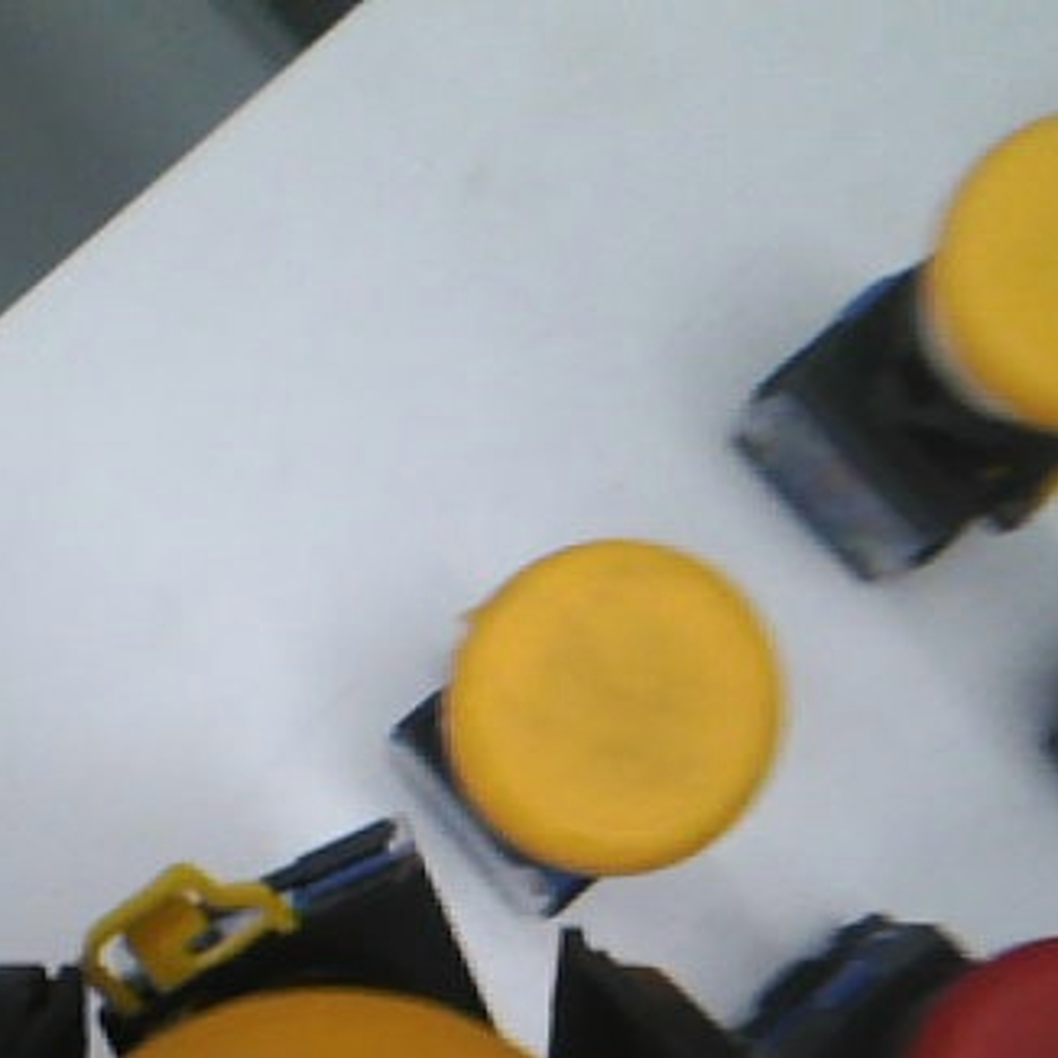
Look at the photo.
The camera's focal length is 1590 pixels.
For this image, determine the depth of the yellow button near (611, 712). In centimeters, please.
About 17.4 centimeters from the camera.
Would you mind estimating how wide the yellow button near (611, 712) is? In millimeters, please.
38 millimeters wide.
